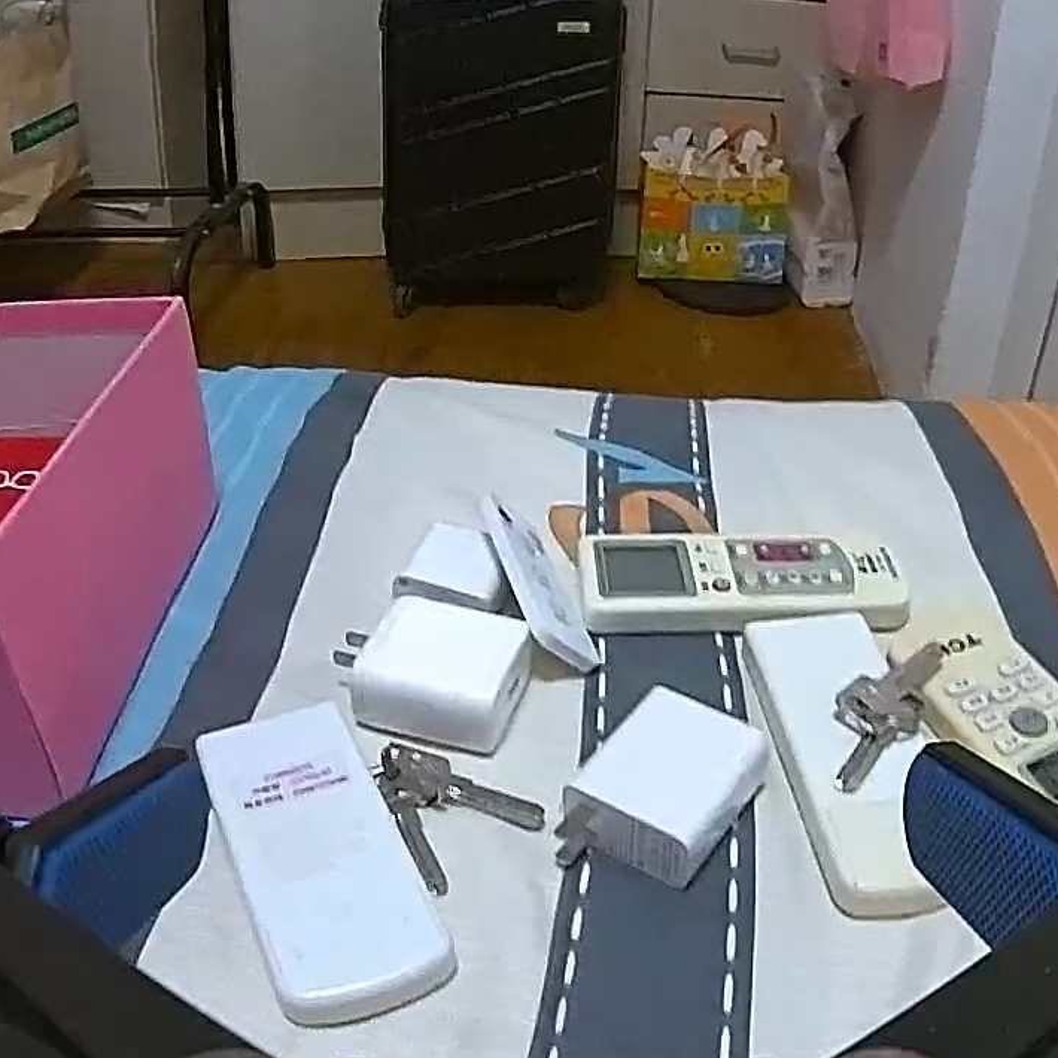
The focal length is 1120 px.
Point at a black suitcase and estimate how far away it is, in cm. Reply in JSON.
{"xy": [496, 75], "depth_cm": 155.0}
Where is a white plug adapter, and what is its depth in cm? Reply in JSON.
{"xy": [438, 674], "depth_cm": 37.4}
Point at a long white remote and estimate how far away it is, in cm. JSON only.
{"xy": [347, 930], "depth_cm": 30.0}
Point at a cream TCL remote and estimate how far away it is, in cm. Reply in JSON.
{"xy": [994, 695], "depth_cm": 38.1}
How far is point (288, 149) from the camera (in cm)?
176.5
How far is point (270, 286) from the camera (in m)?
1.803
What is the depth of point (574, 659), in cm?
40.6
